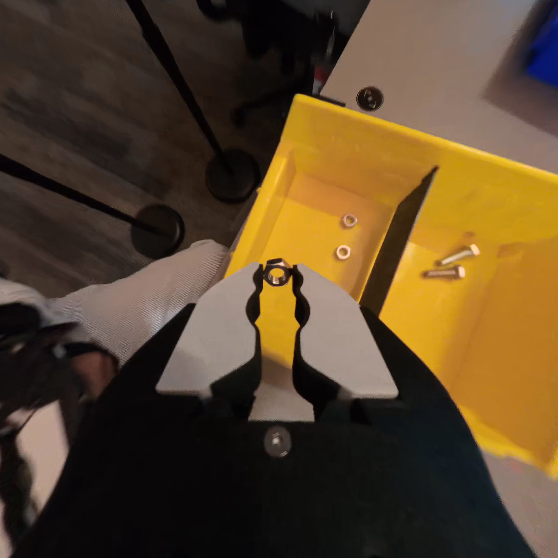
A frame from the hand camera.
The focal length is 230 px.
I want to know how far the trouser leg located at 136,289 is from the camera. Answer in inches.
16.8

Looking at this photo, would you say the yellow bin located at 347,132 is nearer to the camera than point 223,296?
No

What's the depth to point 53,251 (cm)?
111.5

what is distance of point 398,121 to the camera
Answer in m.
0.305

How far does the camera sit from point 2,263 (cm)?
113.2

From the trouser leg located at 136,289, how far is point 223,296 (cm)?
40.3

